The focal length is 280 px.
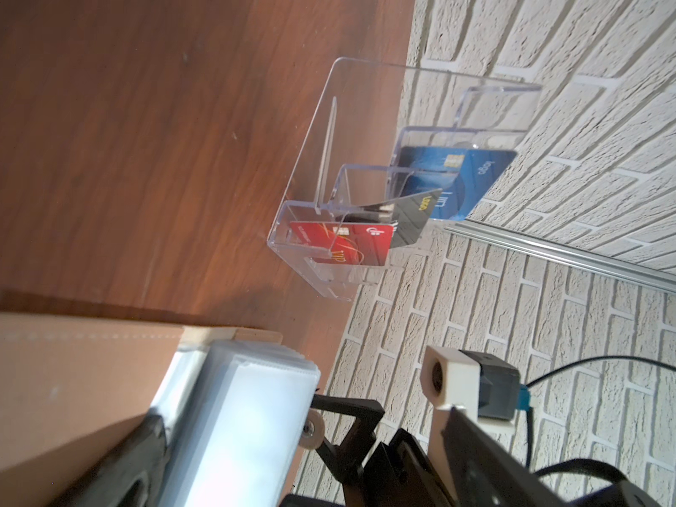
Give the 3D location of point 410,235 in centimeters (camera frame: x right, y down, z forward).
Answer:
(4.5, -1.0, 18.9)

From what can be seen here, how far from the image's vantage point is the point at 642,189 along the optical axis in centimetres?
53.9

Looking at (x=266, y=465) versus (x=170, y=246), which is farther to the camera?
(x=266, y=465)

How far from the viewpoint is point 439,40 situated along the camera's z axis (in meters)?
0.40

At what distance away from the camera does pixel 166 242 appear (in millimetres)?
74

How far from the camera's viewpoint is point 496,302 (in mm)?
774

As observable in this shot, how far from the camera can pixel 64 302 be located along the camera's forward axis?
0.05 m

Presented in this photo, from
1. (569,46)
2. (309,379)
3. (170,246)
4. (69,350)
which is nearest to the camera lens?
(69,350)

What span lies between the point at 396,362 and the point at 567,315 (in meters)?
0.42

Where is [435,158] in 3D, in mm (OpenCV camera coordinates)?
(47, -44, 148)

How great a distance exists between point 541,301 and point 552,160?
14.71 inches

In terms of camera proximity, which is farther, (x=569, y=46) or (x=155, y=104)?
(x=569, y=46)

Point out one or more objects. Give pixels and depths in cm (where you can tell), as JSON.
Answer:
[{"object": "black card", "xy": [413, 214], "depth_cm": 16.2}, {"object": "clear acrylic tiered rack", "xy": [303, 175]}, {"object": "blue card", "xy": [465, 185], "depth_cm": 17.1}, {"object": "red card", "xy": [342, 245], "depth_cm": 16.6}]

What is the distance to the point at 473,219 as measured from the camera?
2.625 feet

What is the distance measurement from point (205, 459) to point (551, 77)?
1.756ft

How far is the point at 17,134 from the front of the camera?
0.04 metres

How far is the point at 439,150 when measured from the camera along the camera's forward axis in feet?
0.47

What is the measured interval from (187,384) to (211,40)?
4.02 inches
